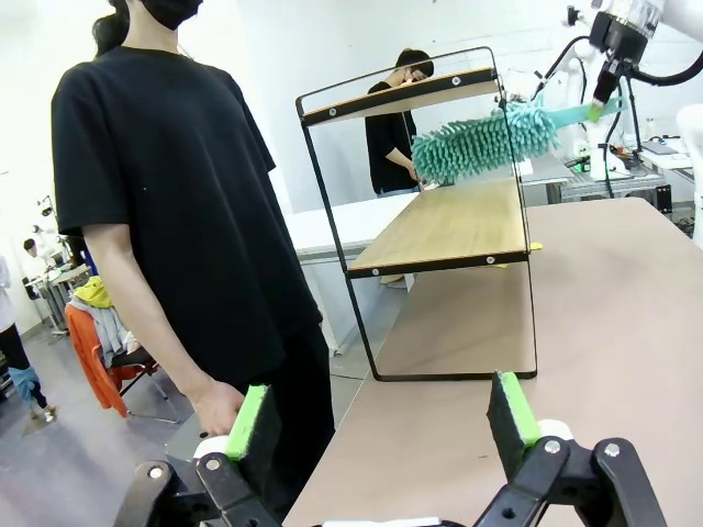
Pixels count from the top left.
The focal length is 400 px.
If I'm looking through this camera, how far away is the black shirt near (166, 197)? 21.0 inches
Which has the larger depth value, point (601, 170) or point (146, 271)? Point (601, 170)
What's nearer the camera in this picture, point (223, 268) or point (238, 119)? Point (223, 268)
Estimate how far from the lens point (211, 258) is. 22.8 inches
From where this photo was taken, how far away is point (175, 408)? 82.8 inches
